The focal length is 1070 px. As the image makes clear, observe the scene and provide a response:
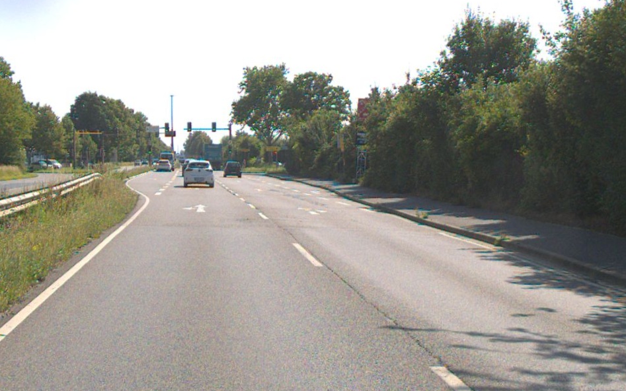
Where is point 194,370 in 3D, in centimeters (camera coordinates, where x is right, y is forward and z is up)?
(-89, 795, -124)

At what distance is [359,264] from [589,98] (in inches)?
327

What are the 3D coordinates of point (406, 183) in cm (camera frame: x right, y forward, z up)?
(432, 5012, 52)

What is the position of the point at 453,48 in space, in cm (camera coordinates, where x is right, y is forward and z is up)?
(539, 4164, 541)

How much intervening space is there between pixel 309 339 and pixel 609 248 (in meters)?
11.1

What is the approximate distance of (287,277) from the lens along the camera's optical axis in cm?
1460

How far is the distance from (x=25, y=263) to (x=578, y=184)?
605 inches

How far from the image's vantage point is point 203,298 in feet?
39.6

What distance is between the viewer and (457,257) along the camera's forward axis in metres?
18.6

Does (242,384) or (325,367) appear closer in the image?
(242,384)

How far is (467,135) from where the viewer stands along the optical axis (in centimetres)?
3387

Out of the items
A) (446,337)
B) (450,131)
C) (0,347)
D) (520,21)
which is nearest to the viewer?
(0,347)

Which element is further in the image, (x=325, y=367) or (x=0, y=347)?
(x=0, y=347)

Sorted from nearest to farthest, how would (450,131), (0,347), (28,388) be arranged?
(28,388) → (0,347) → (450,131)

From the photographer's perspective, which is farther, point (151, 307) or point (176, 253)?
point (176, 253)

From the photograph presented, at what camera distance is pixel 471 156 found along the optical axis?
34.3m

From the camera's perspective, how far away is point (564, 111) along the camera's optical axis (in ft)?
77.1

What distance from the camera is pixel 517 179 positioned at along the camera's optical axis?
3140 centimetres

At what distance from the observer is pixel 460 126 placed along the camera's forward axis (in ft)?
112

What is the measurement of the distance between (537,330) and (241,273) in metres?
5.52

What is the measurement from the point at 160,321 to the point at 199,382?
295cm

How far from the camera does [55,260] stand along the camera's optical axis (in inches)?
591

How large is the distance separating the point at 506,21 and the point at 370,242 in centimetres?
2164
